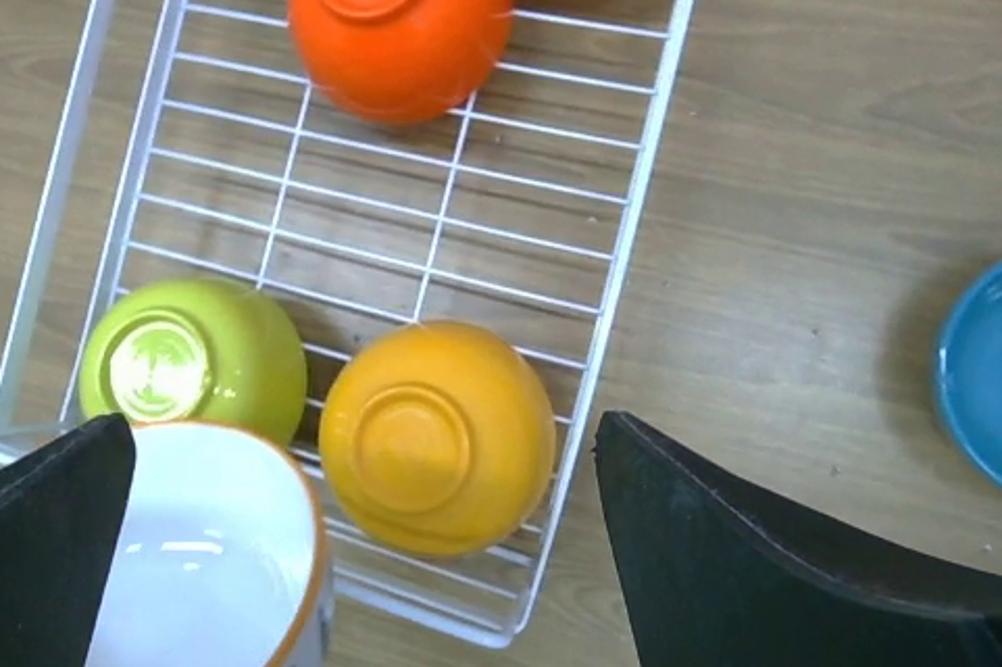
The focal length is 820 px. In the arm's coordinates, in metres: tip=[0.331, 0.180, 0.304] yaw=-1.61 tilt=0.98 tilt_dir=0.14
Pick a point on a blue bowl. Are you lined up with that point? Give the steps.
Blue bowl: at (996, 342)
Where the gripper would land if it went straight down: (499, 411)
Offset right in the picture ≈ 0.218 m
Offset up in the picture ≈ 0.028 m
Picture right, in the arm's axes = (cos(yaw), sin(yaw)) = (cos(-1.61), sin(-1.61)) = (-0.039, -0.999)
Picture up, in the arm's axes = (-sin(yaw), cos(yaw)) = (0.999, -0.039)
Move = offset right × picture right + offset up × picture up = 0.218 × (-0.039, -0.999) + 0.028 × (0.999, -0.039) = (0.019, -0.219) m
Goal = tip + move = (0.331, 0.180) + (0.019, -0.219) = (0.350, -0.039) m
Length of the move = √(0.019² + (-0.219)²) = 0.220 m
Lined up (within 0.02 m)? 0.220 ≥ 0.02, so no
